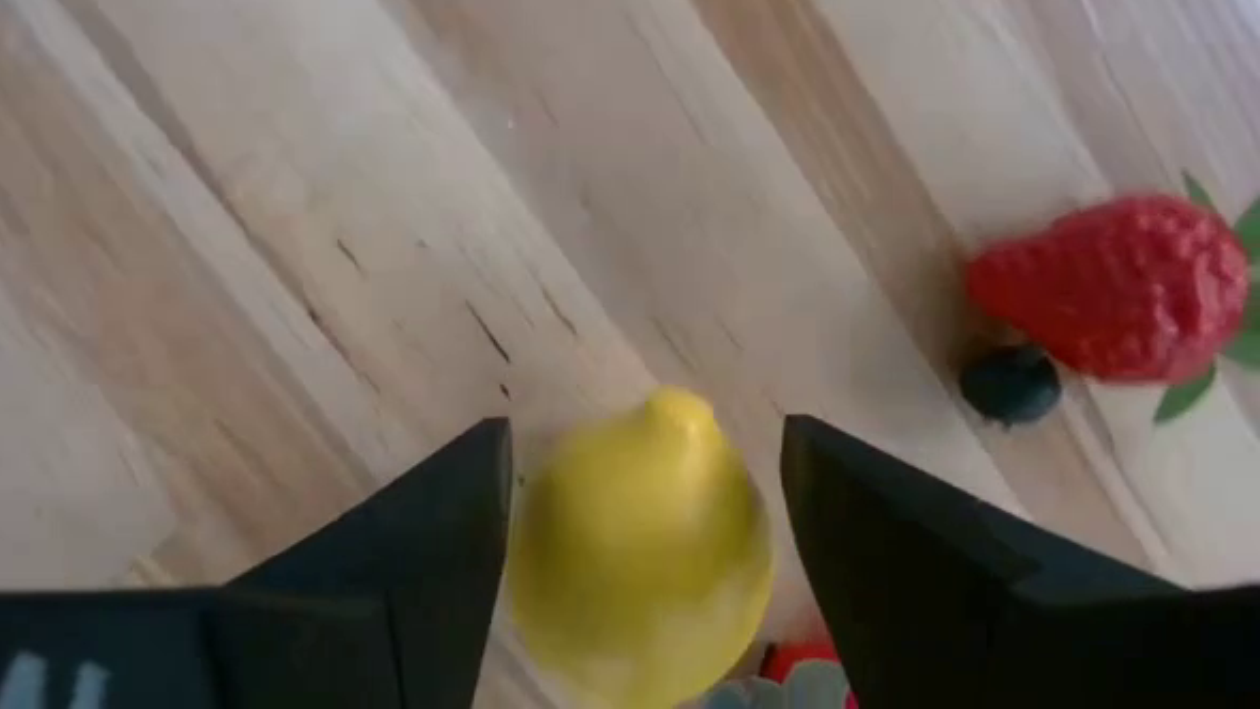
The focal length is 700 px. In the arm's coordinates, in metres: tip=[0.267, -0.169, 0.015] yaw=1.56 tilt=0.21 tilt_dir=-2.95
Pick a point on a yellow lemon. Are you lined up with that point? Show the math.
Yellow lemon: pixel (639, 549)
Spot straight below the gripper: (656, 447)
Gap right in the image ≈ -0.003 m
Gap up in the image ≈ -0.012 m
Image right, in the arm's axes = (cos(yaw), sin(yaw)) = (cos(1.56), sin(1.56)) = (0.011, 1.000)
Image up, in the arm's axes = (-sin(yaw), cos(yaw)) = (-1.000, 0.011)
Move = gap right * image right + gap up * image up = -0.003 * (0.011, 1.000) + (-0.012) * (-1.000, 0.011) = (0.012, -0.003) m
Target = tip + move = (0.267, -0.169) + (0.012, -0.003) = (0.279, -0.172) m
Distance to move = sqrt(0.012^2 + (-0.003)^2) = 0.012 m
Lined up (within 0.02 m)? 0.012 < 0.02, so yes
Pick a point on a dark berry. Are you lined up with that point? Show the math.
Dark berry: pixel (1011, 385)
Spot straight below the gripper: (656, 447)
Gap right in the image ≈ 0.064 m
Gap up in the image ≈ 0.006 m
Image right, in the arm's axes = (cos(yaw), sin(yaw)) = (cos(1.56), sin(1.56)) = (0.011, 1.000)
Image up, in the arm's axes = (-sin(yaw), cos(yaw)) = (-1.000, 0.011)
Move = gap right * image right + gap up * image up = 0.064 * (0.011, 1.000) + 0.006 * (-1.000, 0.011) = (-0.005, 0.064) m
Target = tip + move = (0.267, -0.169) + (-0.005, 0.064) = (0.262, -0.105) m
Distance to move = sqrt((-0.005)^2 + 0.064^2) = 0.064 m
Lined up (within 0.02 m)? 0.064 >= 0.02, so no
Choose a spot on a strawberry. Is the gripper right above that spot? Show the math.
Strawberry: pixel (1111, 280)
Spot straight below the gripper: (656, 447)
Gap right in the image ≈ 0.069 m
Gap up in the image ≈ 0.026 m
Image right, in the arm's axes = (cos(yaw), sin(yaw)) = (cos(1.56), sin(1.56)) = (0.011, 1.000)
Image up, in the arm's axes = (-sin(yaw), cos(yaw)) = (-1.000, 0.011)
Move = gap right * image right + gap up * image up = 0.069 * (0.011, 1.000) + 0.026 * (-1.000, 0.011) = (-0.025, 0.069) m
Target = tip + move = (0.267, -0.169) + (-0.025, 0.069) = (0.242, -0.100) m
Distance to move = sqrt((-0.025)^2 + 0.069^2) = 0.073 m
Lined up (within 0.02 m)? 0.073 >= 0.02, so no
